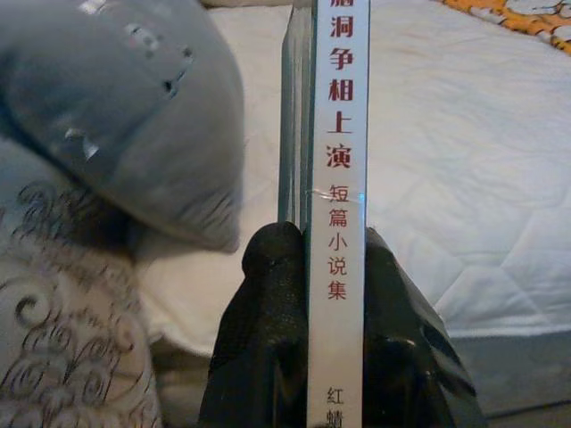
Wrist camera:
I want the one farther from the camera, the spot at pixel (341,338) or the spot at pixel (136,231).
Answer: spot at pixel (136,231)
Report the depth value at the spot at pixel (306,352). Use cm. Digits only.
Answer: 6.0
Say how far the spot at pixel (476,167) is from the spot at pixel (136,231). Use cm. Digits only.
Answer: 43.5
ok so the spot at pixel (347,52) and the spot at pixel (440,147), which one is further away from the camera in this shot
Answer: spot at pixel (440,147)
